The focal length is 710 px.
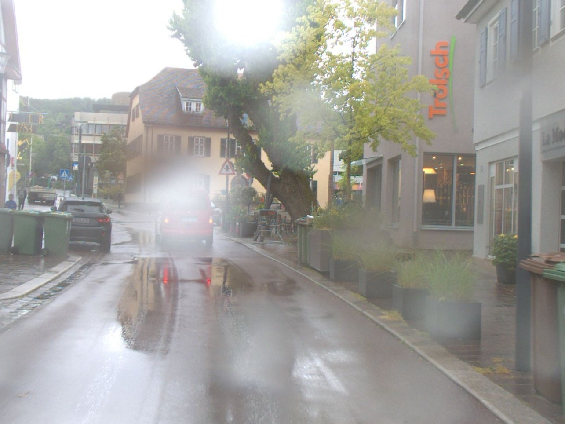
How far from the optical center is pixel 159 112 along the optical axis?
200ft

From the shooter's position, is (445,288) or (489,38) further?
(489,38)

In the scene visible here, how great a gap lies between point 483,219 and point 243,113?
12404 millimetres

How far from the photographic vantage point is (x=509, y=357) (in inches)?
272

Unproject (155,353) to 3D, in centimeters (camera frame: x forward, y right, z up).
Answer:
(713, -128, -136)

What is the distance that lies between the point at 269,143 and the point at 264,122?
0.91 m

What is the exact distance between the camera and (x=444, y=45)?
23243 mm

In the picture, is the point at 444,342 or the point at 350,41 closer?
the point at 444,342

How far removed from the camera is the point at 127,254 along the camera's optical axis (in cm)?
1942

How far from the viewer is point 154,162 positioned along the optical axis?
196 feet

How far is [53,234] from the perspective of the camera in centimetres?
1775

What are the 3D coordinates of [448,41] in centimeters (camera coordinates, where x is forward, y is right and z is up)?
(2327, 540, 529)

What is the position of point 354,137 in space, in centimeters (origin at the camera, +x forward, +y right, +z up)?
(1508, 152, 151)

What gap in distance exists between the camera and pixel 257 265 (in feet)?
56.0

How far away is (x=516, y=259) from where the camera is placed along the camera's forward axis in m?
13.6

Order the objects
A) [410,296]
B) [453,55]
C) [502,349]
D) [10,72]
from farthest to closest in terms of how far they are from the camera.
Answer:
[10,72]
[453,55]
[410,296]
[502,349]

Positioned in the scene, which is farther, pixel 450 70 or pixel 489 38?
pixel 450 70

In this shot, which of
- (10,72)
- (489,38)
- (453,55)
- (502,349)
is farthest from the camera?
(10,72)

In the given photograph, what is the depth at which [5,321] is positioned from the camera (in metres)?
8.77

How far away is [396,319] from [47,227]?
11.4m

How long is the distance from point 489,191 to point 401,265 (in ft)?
27.7

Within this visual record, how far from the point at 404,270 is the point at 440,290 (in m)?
1.35

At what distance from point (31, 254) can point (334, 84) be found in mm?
8747
